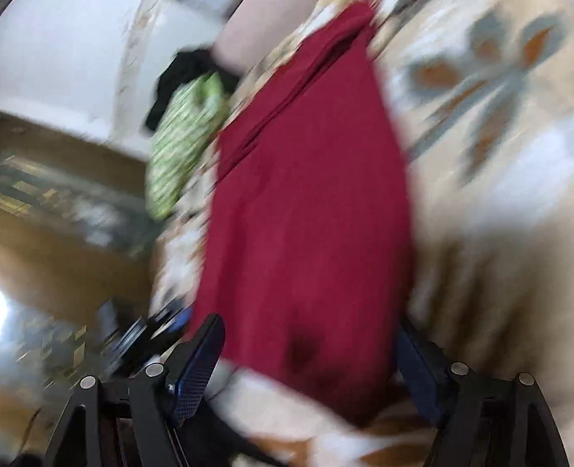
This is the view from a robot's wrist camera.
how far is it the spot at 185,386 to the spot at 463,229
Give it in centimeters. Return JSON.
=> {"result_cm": 12.6}
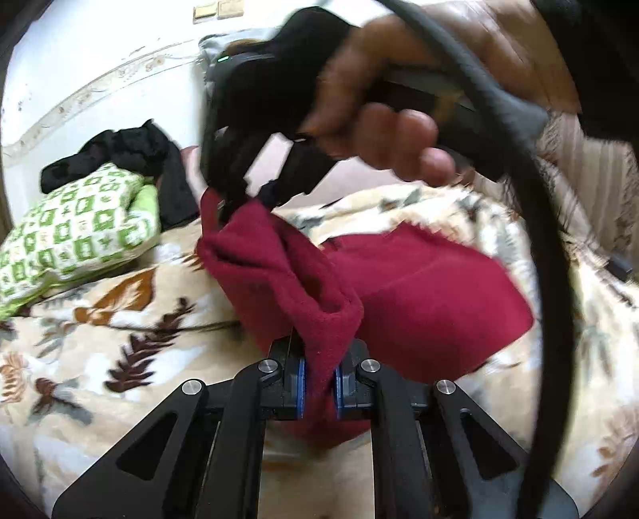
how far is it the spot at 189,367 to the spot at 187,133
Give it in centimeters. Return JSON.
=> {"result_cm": 69.7}
